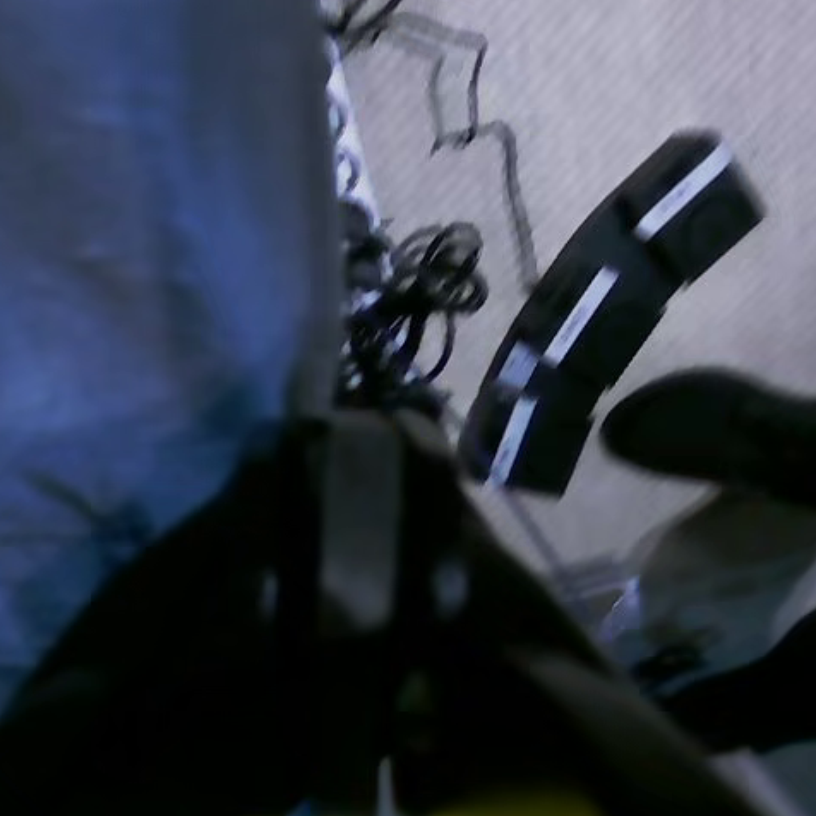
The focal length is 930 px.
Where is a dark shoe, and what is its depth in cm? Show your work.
Pixel: (702, 426)
Edge pixels: (740, 488), (761, 383)
Size in pixels = √((761 − 740)² + (488 − 383)²) = 107 px
True size ≈ 11.0 cm
Depth = focal length × true size ÷ size in pixels = 930 × 11.0 ÷ 107 = 95.6 cm
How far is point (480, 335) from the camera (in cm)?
92.5
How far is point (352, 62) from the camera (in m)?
0.798
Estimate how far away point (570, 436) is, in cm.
97.3
